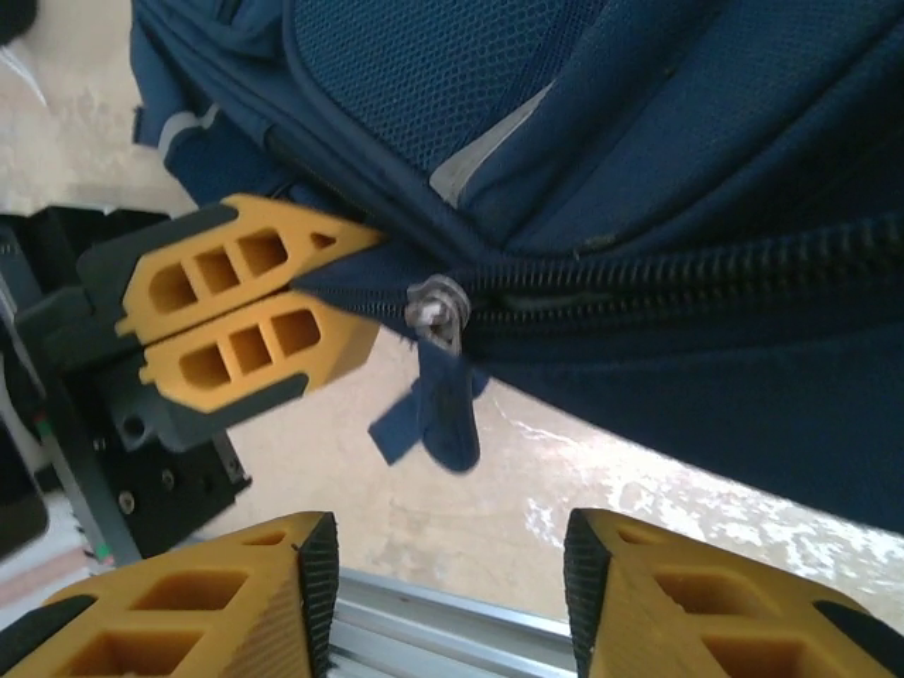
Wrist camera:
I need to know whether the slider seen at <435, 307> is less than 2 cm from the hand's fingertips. No.
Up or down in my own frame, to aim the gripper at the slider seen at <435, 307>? Up.
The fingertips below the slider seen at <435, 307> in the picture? Yes.
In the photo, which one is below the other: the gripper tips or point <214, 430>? The gripper tips.
